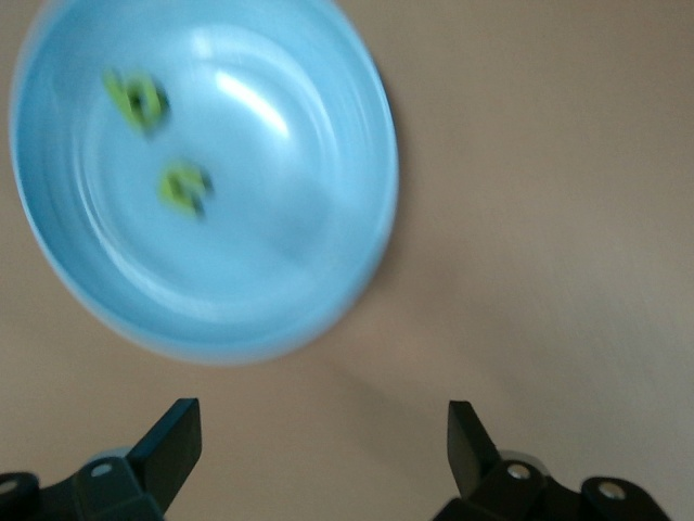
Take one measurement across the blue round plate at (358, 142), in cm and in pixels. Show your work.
True span ≈ 19.4 cm
Edge pixels: (16, 181), (397, 181)
Apparent span = 397 − 16 = 381 px
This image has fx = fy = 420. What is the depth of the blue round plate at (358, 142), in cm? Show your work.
Distance from the camera = focal length × true span ÷ apparent span = 420 × 19.4 ÷ 381 = 21.4 cm
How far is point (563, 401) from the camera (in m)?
0.24
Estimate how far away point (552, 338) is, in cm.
22.9
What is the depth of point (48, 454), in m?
0.28
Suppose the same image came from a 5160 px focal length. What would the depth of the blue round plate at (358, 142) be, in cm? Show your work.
Distance from the camera = focal length × true span ÷ apparent span = 5160 × 19.4 ÷ 381 = 262.7 cm
